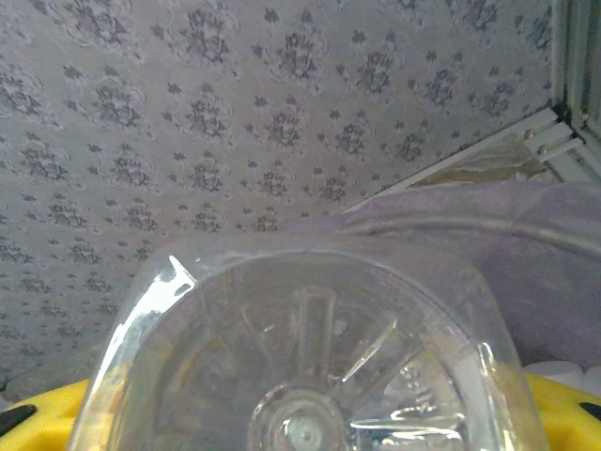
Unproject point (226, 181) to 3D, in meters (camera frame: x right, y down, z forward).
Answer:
(-0.095, -0.056, 0.466)

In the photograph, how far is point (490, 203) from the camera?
0.13 metres

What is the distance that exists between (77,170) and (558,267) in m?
0.45

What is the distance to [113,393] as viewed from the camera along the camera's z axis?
0.213 ft

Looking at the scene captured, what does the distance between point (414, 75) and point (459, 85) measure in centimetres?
6.1

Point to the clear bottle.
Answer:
(310,375)

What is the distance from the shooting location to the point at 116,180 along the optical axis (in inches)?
17.03

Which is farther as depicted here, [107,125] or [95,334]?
[95,334]

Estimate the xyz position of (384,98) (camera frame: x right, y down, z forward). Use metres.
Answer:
(0.093, -0.144, 0.411)

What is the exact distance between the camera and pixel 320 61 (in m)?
0.36

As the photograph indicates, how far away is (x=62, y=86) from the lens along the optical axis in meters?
0.34

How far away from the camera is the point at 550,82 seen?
43.4 centimetres

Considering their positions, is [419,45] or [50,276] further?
[50,276]

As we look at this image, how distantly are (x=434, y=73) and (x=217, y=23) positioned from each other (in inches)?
9.17

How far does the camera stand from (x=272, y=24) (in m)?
0.33

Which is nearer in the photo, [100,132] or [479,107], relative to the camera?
[100,132]

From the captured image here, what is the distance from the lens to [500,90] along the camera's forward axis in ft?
1.42

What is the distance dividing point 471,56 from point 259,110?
0.23 m
